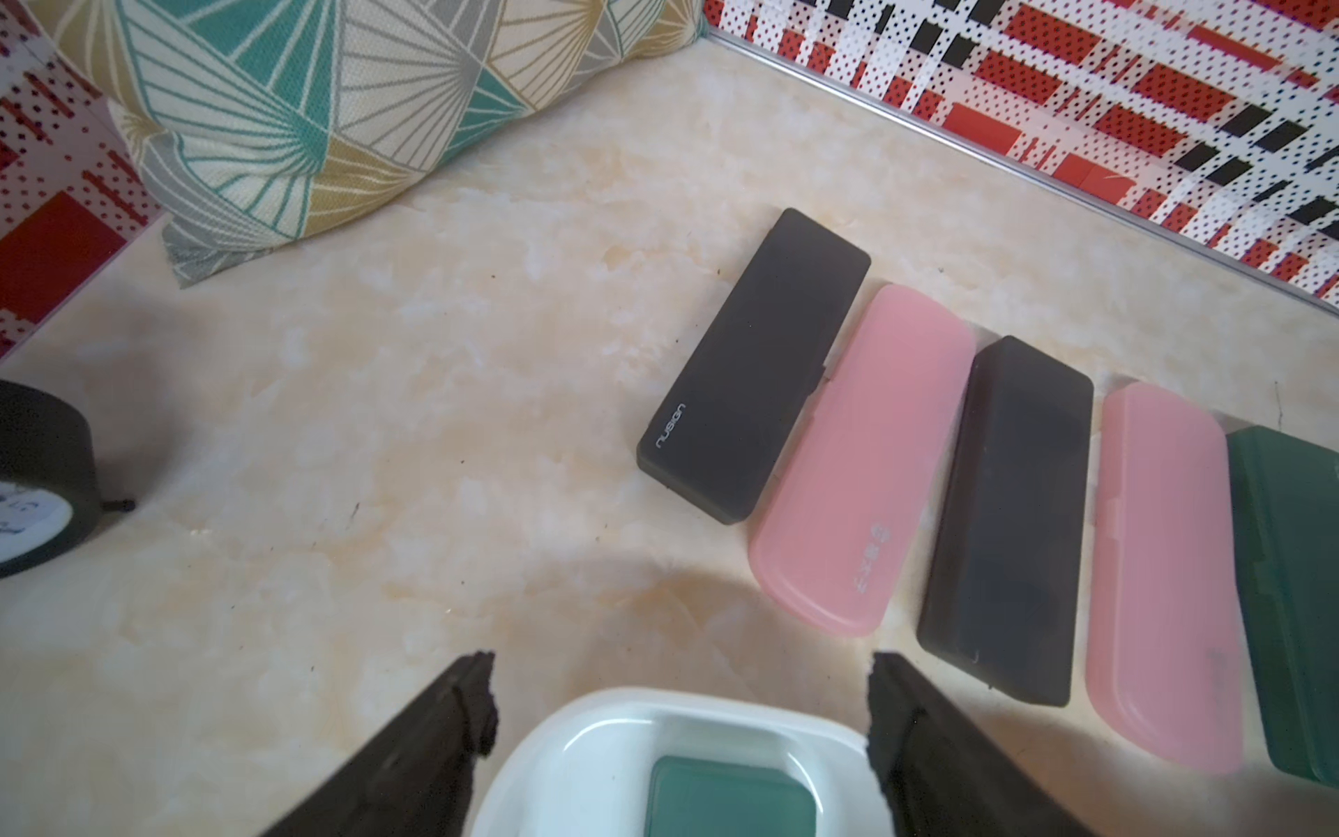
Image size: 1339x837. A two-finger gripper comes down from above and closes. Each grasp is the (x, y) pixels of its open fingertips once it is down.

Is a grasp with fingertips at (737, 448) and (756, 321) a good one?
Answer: No

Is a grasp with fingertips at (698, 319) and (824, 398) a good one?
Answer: Yes

